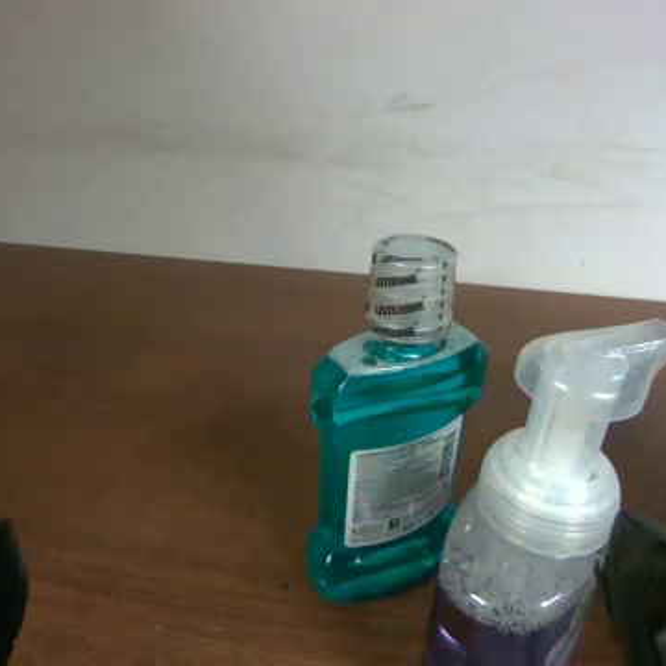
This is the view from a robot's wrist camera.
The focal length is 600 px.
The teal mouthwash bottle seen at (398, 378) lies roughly one hundred thirty-five millimetres from the fingertips.
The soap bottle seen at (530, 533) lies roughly one hundred three millimetres from the fingertips.
